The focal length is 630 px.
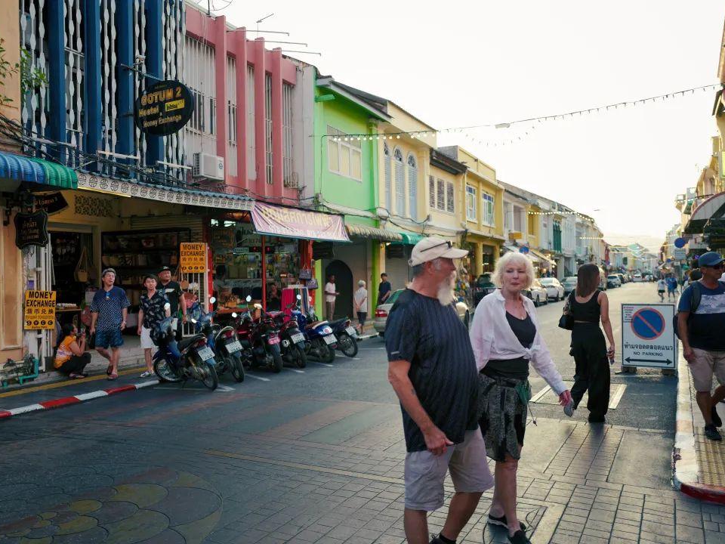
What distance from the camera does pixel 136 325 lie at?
15128 mm

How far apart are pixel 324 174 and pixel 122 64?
8.07 meters

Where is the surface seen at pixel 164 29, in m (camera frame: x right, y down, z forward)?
(-4.51, -5.50, 14.26)

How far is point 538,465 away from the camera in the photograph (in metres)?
5.50

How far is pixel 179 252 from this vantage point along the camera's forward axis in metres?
14.9

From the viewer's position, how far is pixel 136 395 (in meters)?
9.52

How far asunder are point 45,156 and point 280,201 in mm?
8075

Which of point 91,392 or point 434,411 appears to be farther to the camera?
point 91,392

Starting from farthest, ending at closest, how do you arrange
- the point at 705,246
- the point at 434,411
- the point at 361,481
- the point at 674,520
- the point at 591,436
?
the point at 705,246 > the point at 591,436 > the point at 361,481 > the point at 674,520 > the point at 434,411

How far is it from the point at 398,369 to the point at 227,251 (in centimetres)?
1385

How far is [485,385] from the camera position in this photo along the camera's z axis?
4.09 meters

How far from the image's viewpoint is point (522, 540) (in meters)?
3.86

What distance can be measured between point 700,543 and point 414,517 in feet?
6.62

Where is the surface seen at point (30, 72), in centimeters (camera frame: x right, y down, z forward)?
(-571, -344, 1079)

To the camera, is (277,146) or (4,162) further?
(277,146)

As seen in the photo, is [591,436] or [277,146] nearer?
[591,436]

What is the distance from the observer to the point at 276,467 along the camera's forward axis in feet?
18.4

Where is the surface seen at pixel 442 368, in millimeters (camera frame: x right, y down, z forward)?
(408, 493, 3203)

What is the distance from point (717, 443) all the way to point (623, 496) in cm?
179

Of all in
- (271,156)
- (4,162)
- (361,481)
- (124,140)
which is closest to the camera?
(361,481)

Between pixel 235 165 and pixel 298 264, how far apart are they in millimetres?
3831

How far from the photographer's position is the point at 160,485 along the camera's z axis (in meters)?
5.15

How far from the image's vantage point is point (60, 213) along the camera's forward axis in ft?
46.2
